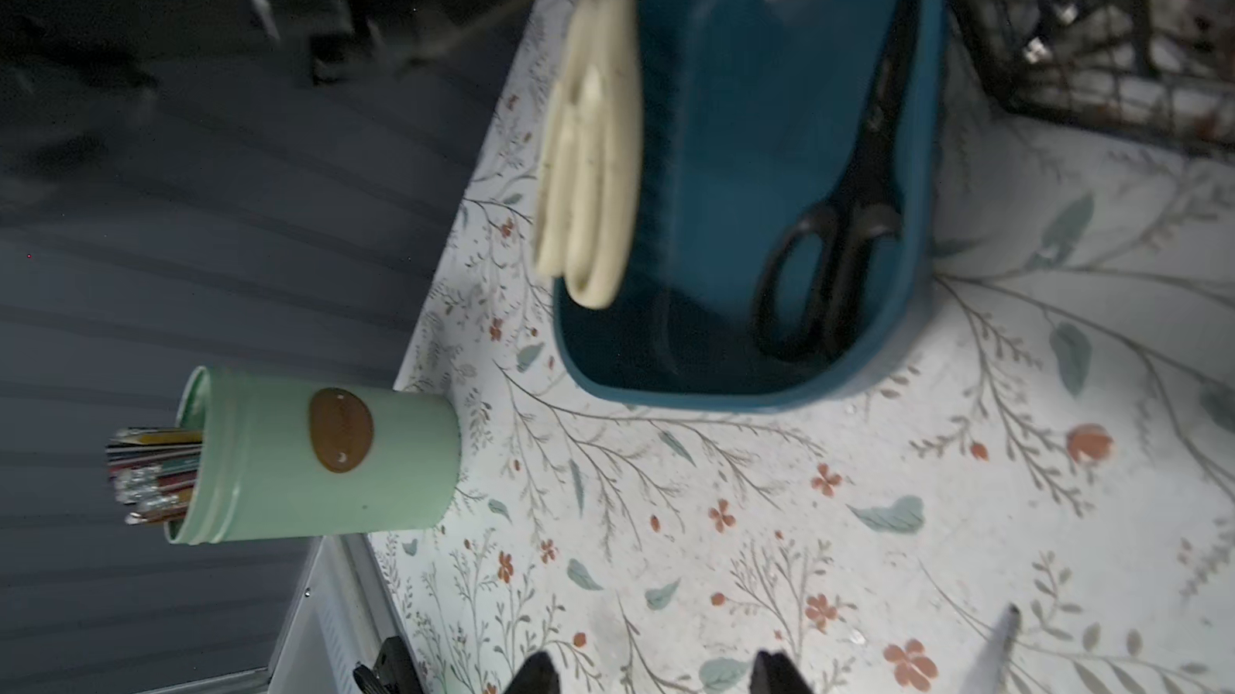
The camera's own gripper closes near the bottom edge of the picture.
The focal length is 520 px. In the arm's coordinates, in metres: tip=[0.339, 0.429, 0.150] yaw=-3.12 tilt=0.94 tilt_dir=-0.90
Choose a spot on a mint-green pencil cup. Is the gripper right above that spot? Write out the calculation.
Mint-green pencil cup: pixel (320, 455)
Where the gripper would land: (896, 598)
Gap right in the picture ≈ -0.315 m
Gap up in the picture ≈ 0.062 m
Picture right, in the arm's axes = (cos(yaw), sin(yaw)) = (cos(-3.12), sin(-3.12)) = (-1.000, -0.022)
Picture up, in the arm's axes = (-sin(yaw), cos(yaw)) = (0.022, -1.000)
Move = gap right × picture right + gap up × picture up = -0.315 × (-1.000, -0.022) + 0.062 × (0.022, -1.000) = (0.316, -0.055) m
Goal = tip + move = (0.339, 0.429) + (0.316, -0.055) = (0.655, 0.374) m
Length of the move = √(0.316² + (-0.055)²) = 0.321 m
Lined up (within 0.02 m)? 0.321 ≥ 0.02, so no
